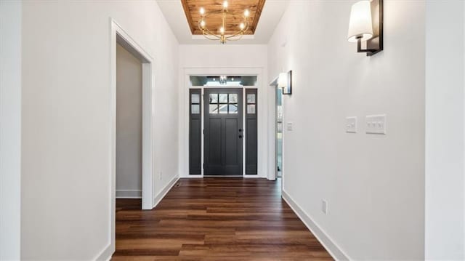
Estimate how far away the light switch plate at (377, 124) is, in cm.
150.6
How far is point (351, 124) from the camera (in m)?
1.803
